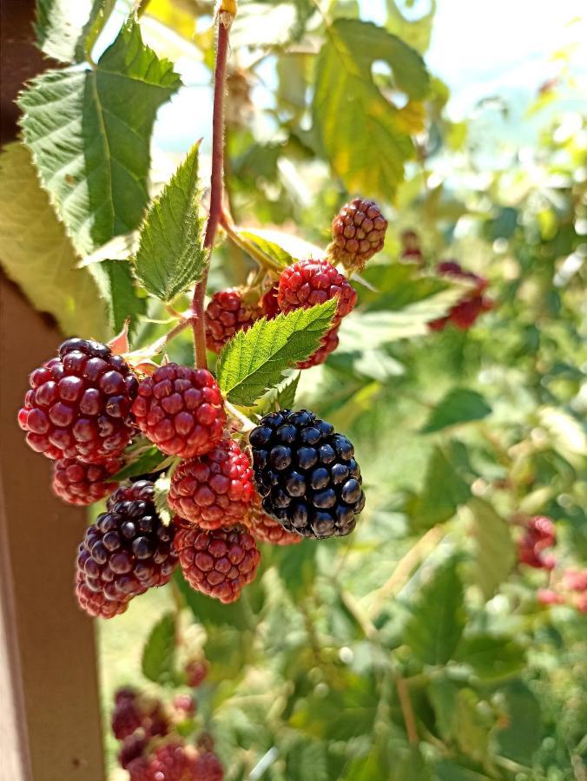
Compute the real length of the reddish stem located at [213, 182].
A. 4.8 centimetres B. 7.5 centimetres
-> B.
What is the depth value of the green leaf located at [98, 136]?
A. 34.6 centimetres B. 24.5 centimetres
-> B.
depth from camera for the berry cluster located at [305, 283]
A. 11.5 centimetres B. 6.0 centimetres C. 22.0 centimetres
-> C.
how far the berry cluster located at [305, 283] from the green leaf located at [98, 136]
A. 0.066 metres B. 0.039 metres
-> A.
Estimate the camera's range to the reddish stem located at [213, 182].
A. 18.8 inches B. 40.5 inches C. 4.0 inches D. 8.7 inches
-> D.
